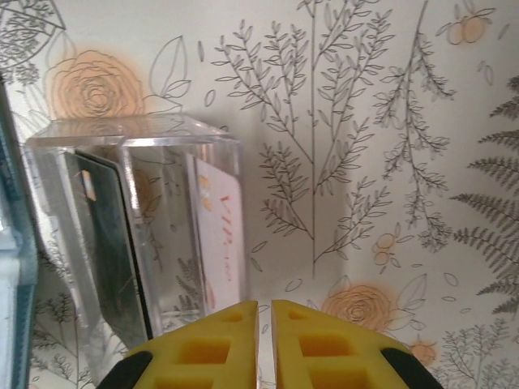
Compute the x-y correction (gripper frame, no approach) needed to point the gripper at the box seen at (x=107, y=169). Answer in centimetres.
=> 5.0 centimetres left, then 3.6 centimetres up.
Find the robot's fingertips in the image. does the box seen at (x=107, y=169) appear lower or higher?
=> Higher.
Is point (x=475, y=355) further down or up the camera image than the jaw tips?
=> Down.
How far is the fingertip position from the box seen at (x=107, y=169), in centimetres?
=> Approximately 6.7 centimetres.
